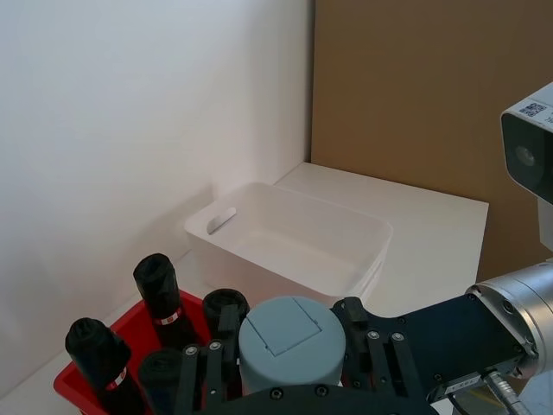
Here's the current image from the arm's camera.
Depth check: is the spot at (518, 288) in front of the white bin at (289, 243) from the camera's point of view? Reply YES or NO.
=> YES
From where the camera is, is the light blue lid at (289, 341) the more distant one compared to the spot at (86, 314)? Reply YES or NO.
=> NO
In this picture, how far from the camera is the spot at (357, 232)?
=> around 58.3 cm
Check: the spot at (362, 193) nearer than 37 cm to camera? Reply YES or NO.
=> NO
the depth at the spot at (48, 71)?
=> around 38.3 cm
